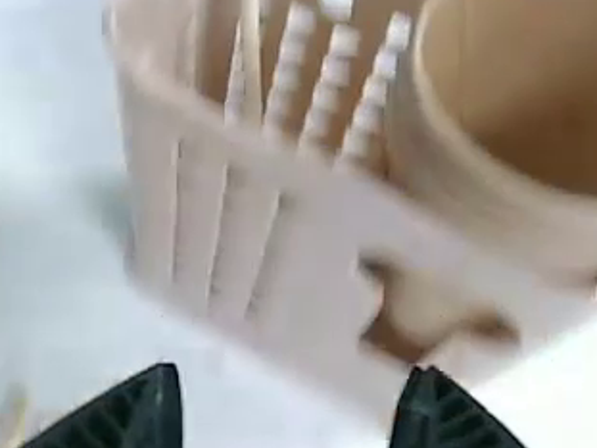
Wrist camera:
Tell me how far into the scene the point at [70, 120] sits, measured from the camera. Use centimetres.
40.1 cm

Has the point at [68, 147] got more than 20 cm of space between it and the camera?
Yes

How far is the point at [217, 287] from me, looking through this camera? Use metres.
0.316 m

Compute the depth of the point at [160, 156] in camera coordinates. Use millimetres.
255 mm

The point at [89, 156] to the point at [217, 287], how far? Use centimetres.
11.5 cm

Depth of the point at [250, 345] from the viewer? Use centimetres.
34.5 cm

